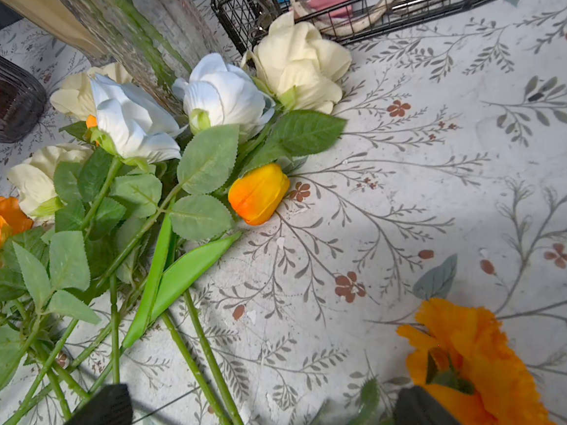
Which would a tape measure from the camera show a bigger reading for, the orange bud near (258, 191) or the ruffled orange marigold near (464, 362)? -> the orange bud
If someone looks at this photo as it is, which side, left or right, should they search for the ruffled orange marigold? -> right
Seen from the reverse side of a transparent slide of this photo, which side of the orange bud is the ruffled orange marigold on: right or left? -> left
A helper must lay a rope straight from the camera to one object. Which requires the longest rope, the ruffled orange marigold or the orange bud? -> the orange bud
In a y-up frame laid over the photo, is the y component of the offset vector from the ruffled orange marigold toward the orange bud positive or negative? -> positive
